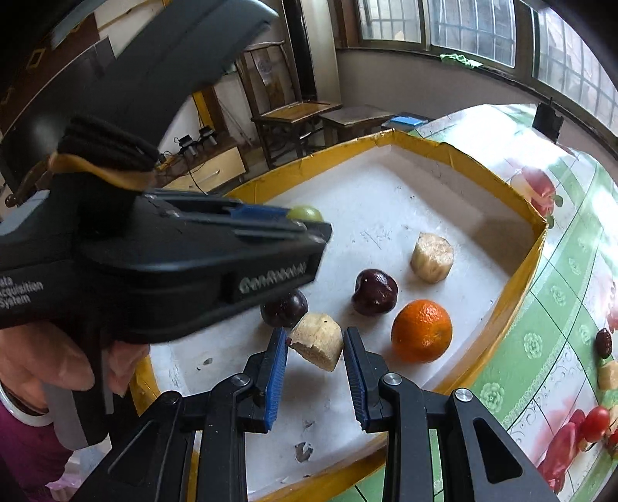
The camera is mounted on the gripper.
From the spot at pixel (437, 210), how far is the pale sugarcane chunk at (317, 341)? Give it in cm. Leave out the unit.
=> 16.0
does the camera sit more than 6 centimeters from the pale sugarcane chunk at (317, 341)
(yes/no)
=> yes
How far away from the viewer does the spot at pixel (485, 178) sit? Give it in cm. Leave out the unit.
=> 15.3
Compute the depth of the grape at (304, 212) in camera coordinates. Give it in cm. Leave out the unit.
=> 15.6
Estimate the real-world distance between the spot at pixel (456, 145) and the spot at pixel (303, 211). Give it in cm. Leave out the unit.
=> 22.0
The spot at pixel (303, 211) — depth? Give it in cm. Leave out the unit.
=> 15.7
